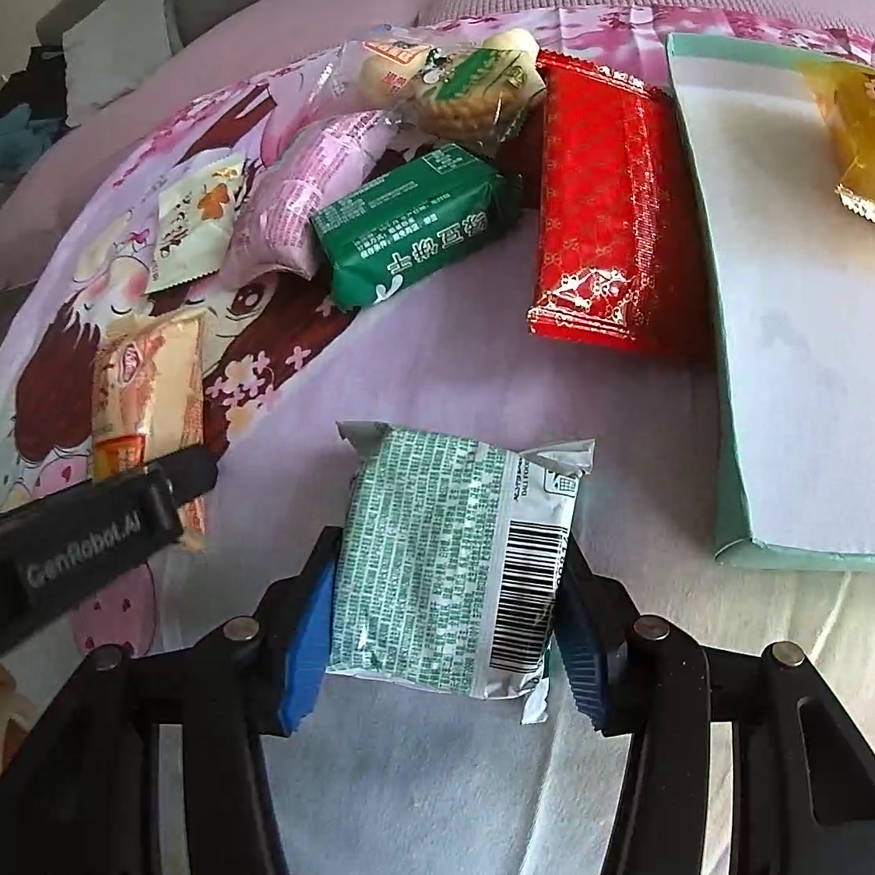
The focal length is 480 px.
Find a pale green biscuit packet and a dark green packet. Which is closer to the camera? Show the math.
Pale green biscuit packet: pixel (455, 528), depth ≈ 10.1 cm
Dark green packet: pixel (429, 212), depth ≈ 15.2 cm
Comparison: 10.1 < 15.2
Closer to the camera: pale green biscuit packet
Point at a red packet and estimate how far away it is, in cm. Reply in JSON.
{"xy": [623, 279], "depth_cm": 12.0}
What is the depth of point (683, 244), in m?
0.123
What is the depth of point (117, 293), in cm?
24.4
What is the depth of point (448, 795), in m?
0.095
